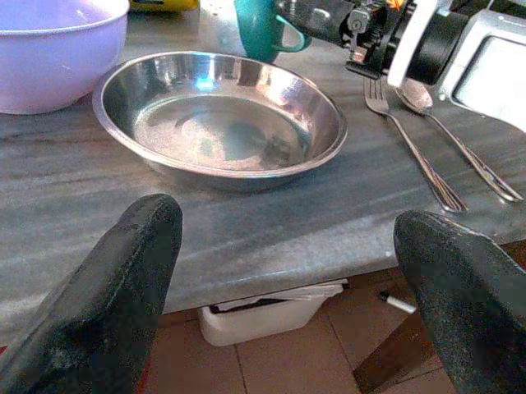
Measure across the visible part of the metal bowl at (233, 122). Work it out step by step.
True size ~ 14.8 cm
Edge pixels: (93, 92), (341, 146)
Size in the image = sqrt((341 - 93)**2 + (146 - 92)**2) = 254 px
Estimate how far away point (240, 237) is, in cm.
17.4
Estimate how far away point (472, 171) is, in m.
0.26
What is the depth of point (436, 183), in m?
0.24
